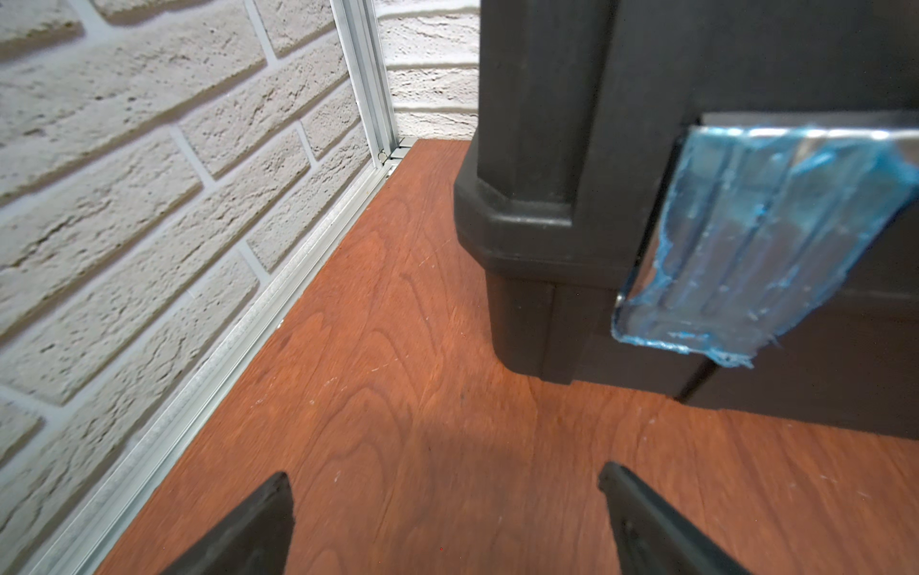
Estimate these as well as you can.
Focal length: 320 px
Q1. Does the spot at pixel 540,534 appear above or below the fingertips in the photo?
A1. below

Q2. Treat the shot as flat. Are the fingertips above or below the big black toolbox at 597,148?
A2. below

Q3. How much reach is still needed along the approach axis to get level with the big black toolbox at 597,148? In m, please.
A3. approx. 0.023 m

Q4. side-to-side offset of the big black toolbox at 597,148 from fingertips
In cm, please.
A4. 3.5 cm to the right

